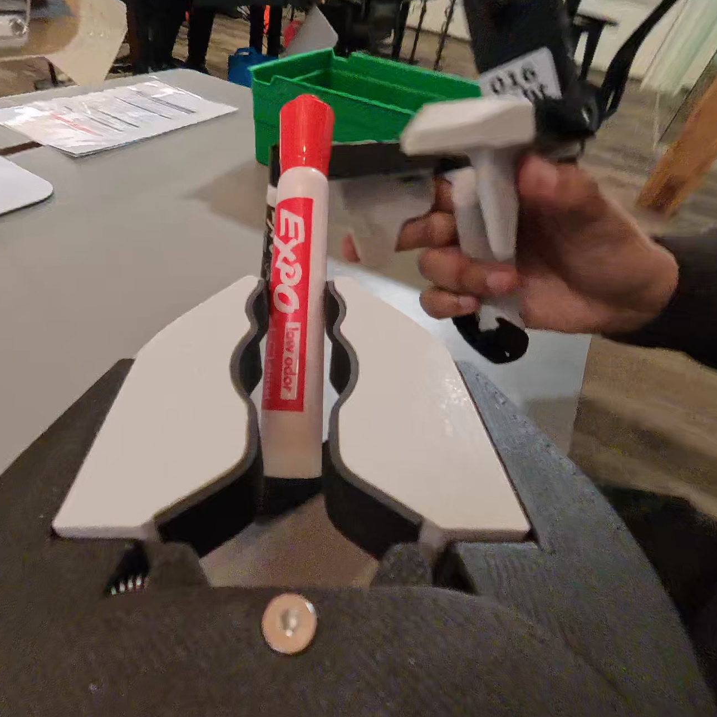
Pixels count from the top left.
<question>In this image, is the red marker at (298, 263) over 0.07 m away from the camera?</question>
<answer>yes</answer>
<question>Depth to point (338, 78), please.</question>
<answer>The depth of point (338, 78) is 0.596 m.</answer>
<question>Camera-to-point (716, 126) range?</question>
<answer>Seen from the camera, point (716, 126) lies at a depth of 2.301 m.</answer>
